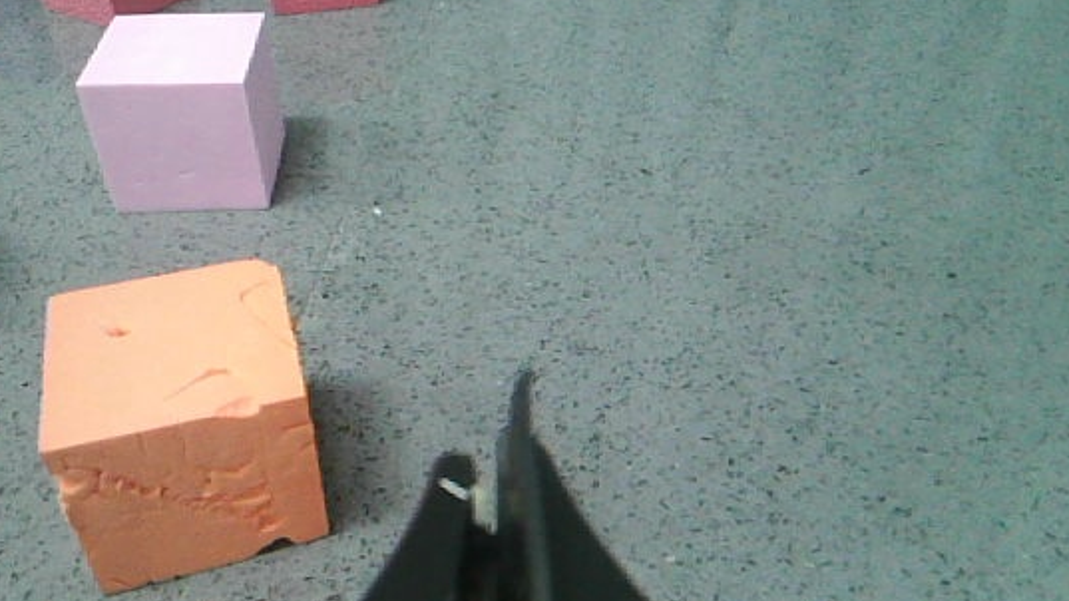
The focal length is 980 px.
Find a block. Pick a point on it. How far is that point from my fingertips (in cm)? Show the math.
Where the fingertips would meet: at (500, 526), depth ≈ 11.7 cm
Block: at (178, 450), depth ≈ 24.4 cm
Forward = object depth − fingertip depth = 24.4 − 11.7 = 12.7 cm
Right of the fingertips ≈ -7.7 cm
Down from the fingertips ≈ 1.6 cm
Distance = √(forward² + right² + down²) = √(12.7² + (-7.7)² + 1.6²) = 14.9 cm
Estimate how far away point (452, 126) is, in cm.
45.7
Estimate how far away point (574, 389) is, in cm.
32.7
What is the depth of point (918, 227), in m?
0.394
